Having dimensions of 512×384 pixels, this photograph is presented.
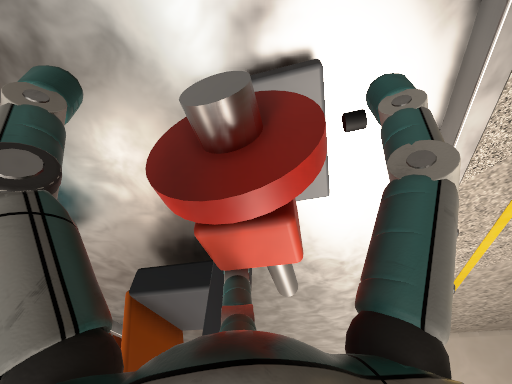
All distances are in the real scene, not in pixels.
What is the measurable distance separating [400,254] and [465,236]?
2.428 meters

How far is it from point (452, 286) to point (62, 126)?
11.9 centimetres

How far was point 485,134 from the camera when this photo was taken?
1243 millimetres

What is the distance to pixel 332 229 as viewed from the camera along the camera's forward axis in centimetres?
44.3

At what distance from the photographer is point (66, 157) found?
337 mm

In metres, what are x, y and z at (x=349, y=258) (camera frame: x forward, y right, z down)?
(0.514, 0.198, 0.141)

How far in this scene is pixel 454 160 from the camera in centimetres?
6.5

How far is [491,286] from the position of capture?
8.096ft

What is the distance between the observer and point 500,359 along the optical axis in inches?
127.73

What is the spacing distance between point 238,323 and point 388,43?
0.892 feet

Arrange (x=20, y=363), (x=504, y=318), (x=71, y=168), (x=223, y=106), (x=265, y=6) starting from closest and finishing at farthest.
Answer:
(x=20, y=363)
(x=223, y=106)
(x=265, y=6)
(x=71, y=168)
(x=504, y=318)

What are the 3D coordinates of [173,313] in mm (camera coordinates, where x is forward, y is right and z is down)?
(510, -173, 255)

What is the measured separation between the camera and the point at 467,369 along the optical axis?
10.681ft

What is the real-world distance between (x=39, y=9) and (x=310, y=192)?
337mm

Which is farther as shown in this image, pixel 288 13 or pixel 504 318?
pixel 504 318

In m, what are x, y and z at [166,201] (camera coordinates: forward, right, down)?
(0.116, -0.043, 0.005)

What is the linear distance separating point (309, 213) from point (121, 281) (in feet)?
1.674

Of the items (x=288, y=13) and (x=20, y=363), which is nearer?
(x=20, y=363)

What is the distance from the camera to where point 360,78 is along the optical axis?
10.07 inches

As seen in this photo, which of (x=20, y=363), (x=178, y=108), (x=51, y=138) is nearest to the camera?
(x=20, y=363)

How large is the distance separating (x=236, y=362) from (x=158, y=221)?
44.5 centimetres

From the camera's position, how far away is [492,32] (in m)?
0.202

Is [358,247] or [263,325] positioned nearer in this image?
[358,247]
